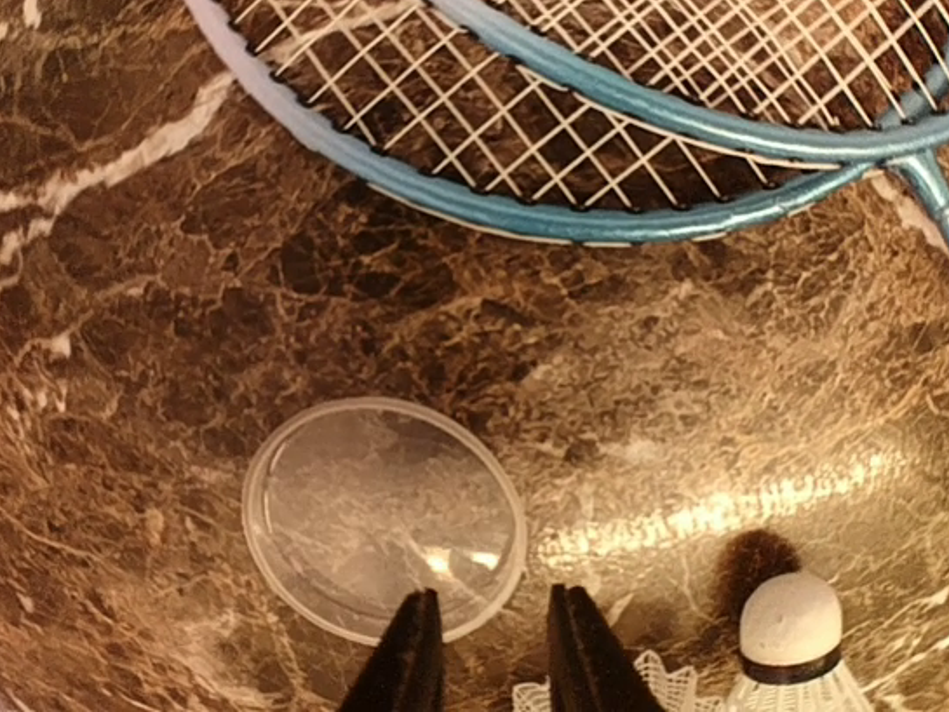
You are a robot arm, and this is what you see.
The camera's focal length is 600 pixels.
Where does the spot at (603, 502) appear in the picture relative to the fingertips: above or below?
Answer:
above
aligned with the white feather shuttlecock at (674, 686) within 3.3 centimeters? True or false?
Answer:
false
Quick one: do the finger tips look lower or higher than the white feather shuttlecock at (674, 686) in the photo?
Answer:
higher
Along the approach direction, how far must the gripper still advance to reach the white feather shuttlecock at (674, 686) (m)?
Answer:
approx. 0.016 meters
